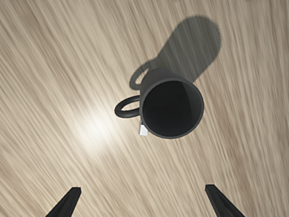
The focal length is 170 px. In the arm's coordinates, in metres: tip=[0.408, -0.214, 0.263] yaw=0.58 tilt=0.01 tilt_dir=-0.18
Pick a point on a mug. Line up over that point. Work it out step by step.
Mug: at (165, 104)
Spot straight below the gripper: (141, 97)
Error right in the image ≈ 0.042 m
Error up in the image ≈ -0.012 m
Image right, in the arm's axes = (cos(yaw), sin(yaw)) = (cos(0.58), sin(0.58)) = (0.836, 0.548)
Image up, in the arm's axes = (-sin(yaw), cos(yaw)) = (-0.548, 0.836)
Move = error right × image right + error up × image up = 0.042 × (0.836, 0.548) + (-0.012) × (-0.548, 0.836) = (0.042, 0.013) m
New position = tip + move = (0.408, -0.214) + (0.042, 0.013) = (0.450, -0.201) m
Distance to move = √(0.042² + 0.013²) = 0.044 m
Already lined up (within 0.02 m)? 0.044 ≥ 0.02, so no
